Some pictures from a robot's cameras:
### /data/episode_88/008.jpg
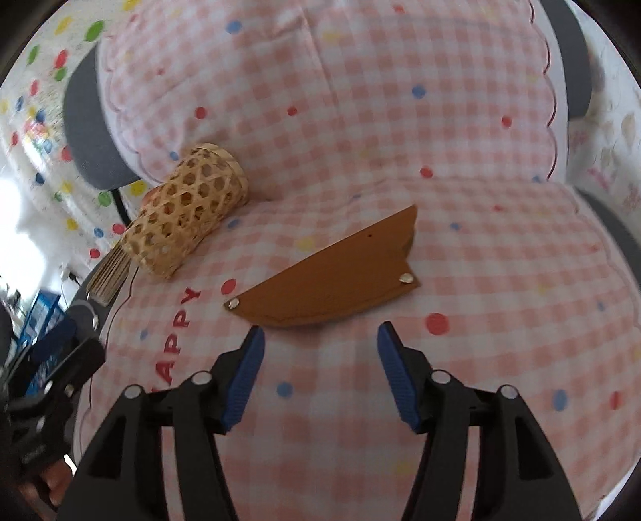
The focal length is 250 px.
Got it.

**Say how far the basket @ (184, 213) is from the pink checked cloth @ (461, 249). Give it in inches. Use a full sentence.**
Taking depth into account, the basket @ (184, 213) and the pink checked cloth @ (461, 249) are 9.2 inches apart.

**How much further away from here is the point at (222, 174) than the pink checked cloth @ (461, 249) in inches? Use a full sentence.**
How much farther the point at (222, 174) is than the pink checked cloth @ (461, 249) from the camera: 2.1 inches.

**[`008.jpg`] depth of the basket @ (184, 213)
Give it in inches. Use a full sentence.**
Measured from the camera, the basket @ (184, 213) is 7.7 inches away.

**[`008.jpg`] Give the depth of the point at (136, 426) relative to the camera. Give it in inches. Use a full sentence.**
The range from the camera to the point at (136, 426) is 1.8 inches.

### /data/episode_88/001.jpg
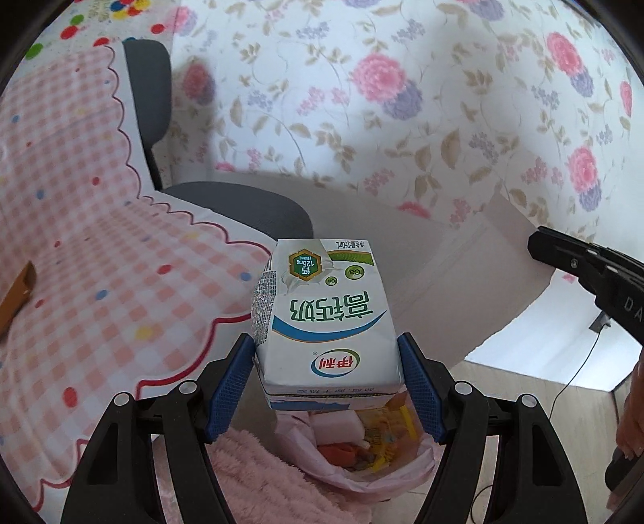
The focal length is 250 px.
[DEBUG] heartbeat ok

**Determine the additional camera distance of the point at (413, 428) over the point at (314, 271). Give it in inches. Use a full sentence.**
The extra depth of the point at (413, 428) over the point at (314, 271) is 8.3 inches.

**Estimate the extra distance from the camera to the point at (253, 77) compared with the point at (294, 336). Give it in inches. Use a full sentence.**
Along the optical axis, the point at (253, 77) is offset behind the point at (294, 336) by 12.3 inches.

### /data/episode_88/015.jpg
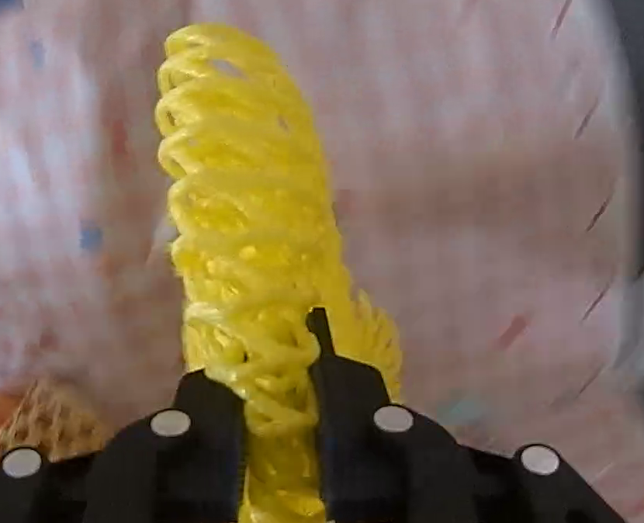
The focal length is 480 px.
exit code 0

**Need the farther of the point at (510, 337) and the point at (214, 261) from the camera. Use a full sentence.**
Out of the point at (510, 337) and the point at (214, 261), the one further from the camera is the point at (510, 337).

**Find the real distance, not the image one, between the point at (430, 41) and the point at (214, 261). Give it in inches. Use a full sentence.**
Measured in 3D, the distance from the point at (430, 41) to the point at (214, 261) is 9.3 inches.

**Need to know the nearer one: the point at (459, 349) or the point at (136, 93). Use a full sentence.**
Comparing the point at (459, 349) with the point at (136, 93), the nearer to the camera is the point at (136, 93).

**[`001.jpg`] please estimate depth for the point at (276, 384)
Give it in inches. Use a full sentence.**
The distance between the lens and the point at (276, 384) is 3.7 inches.

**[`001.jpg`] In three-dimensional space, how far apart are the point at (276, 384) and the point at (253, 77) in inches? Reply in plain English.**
Straight-line distance, the point at (276, 384) to the point at (253, 77): 24.6 inches.

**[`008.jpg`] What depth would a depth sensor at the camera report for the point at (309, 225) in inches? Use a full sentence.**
The point at (309, 225) sits 8.9 inches from the camera.

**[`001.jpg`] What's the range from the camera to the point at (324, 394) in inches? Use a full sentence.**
The distance from the camera to the point at (324, 394) is 3.9 inches.

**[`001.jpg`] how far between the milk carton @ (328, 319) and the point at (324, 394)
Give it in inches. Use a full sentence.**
The estimated distance from the point at (324, 394) to the milk carton @ (328, 319) is 1.5 inches.

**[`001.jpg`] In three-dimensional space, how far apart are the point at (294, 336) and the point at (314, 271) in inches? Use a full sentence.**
The point at (294, 336) and the point at (314, 271) are 1.9 inches apart.

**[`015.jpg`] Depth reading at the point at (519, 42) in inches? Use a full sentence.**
Looking through the camera, the point at (519, 42) is about 10.6 inches away.

